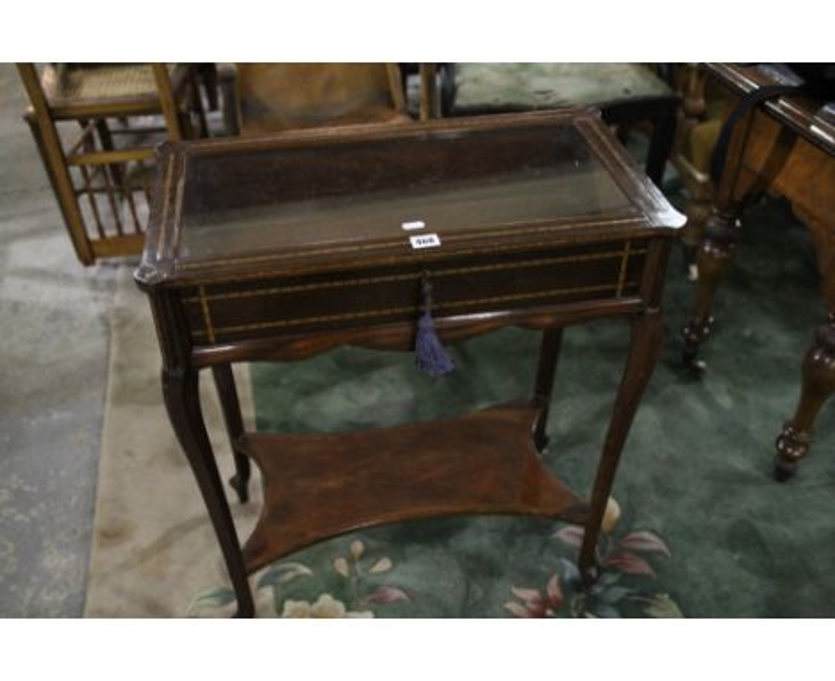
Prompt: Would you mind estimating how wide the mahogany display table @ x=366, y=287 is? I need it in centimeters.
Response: about 64.3 cm

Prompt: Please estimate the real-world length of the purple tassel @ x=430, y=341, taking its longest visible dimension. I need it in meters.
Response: about 0.111 m

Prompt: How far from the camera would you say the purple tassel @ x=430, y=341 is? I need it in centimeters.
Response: about 137.9 cm

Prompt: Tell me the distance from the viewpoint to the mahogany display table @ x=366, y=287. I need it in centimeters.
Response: about 136.0 cm

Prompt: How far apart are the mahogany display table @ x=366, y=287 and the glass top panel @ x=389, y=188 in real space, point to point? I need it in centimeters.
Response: about 18.6 cm

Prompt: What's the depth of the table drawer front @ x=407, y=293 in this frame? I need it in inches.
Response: about 54.2 in

